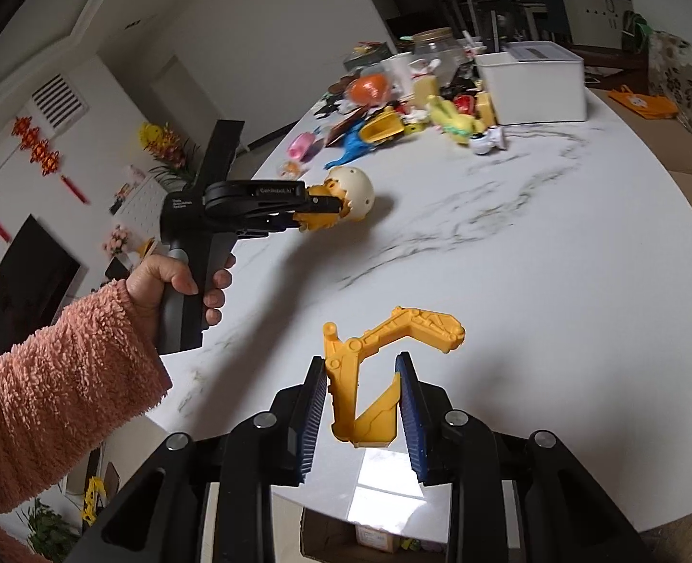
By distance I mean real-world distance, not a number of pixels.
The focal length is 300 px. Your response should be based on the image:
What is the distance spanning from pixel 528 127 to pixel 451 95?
158 mm

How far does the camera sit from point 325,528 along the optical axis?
0.512 m

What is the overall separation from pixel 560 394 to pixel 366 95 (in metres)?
0.689

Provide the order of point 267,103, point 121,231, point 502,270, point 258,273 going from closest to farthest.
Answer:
point 502,270 → point 258,273 → point 121,231 → point 267,103

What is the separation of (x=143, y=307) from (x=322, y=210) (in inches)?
7.66

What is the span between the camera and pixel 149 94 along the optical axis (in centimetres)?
303.5

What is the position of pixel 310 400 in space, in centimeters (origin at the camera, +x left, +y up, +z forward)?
(1.2, -3.8, 8.9)

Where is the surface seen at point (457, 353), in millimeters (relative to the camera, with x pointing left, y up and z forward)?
(-87, -56, 215)

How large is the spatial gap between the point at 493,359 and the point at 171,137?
10.471 feet

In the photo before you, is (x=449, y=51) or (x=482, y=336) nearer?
(x=482, y=336)

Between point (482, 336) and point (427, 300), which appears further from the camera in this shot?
point (427, 300)

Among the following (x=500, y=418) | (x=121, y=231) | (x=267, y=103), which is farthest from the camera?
(x=267, y=103)

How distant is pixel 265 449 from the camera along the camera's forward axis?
6.7 cm

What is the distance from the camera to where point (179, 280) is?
0.217 metres

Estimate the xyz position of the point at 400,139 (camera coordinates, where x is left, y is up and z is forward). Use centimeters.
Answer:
(-9.2, 24.9, 46.8)

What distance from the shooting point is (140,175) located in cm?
221.2

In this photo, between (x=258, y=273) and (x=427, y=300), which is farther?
(x=258, y=273)

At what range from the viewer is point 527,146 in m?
0.318

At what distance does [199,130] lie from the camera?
360.1cm

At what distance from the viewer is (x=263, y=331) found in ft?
1.087

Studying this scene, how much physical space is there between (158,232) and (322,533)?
9.031 feet

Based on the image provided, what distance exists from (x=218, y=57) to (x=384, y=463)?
4169 millimetres

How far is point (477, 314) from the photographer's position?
22.5cm
